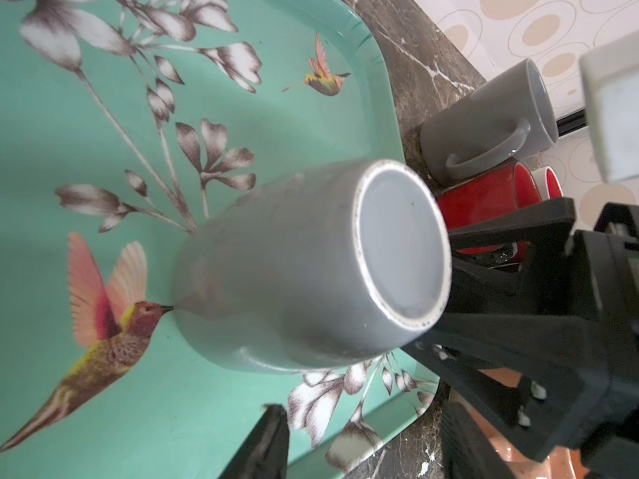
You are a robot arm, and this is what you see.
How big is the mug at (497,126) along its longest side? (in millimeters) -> 136 millimeters
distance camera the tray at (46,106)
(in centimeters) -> 12.3 centimeters
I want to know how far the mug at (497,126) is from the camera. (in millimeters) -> 286 millimeters
